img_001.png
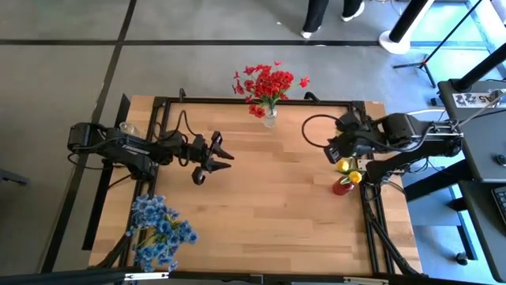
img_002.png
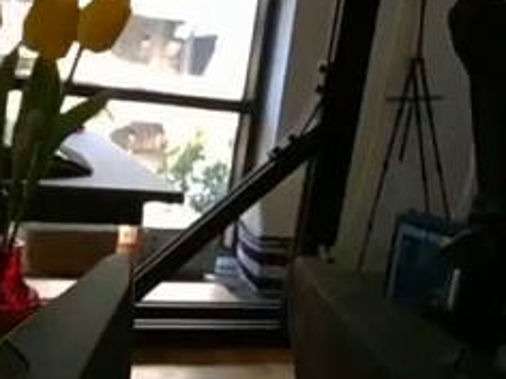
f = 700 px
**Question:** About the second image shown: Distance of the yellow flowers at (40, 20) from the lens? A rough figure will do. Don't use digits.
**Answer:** forty-five centimetres

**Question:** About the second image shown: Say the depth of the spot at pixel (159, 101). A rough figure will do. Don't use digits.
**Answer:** three hundred fifty centimetres

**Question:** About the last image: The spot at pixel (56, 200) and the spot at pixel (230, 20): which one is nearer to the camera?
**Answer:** the spot at pixel (56, 200)

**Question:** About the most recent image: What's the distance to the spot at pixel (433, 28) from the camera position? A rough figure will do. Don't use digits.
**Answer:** three hundred fifty-eight centimetres

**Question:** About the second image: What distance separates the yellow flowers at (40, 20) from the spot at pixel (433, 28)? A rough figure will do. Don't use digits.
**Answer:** three hundred thirty-seven centimetres

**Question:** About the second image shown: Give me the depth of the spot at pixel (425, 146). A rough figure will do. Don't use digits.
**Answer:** three hundred sixty-eight centimetres

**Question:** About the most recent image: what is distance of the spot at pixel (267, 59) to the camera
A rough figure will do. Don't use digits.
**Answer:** three hundred sixty-three centimetres

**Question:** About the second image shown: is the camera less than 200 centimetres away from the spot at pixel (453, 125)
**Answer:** no

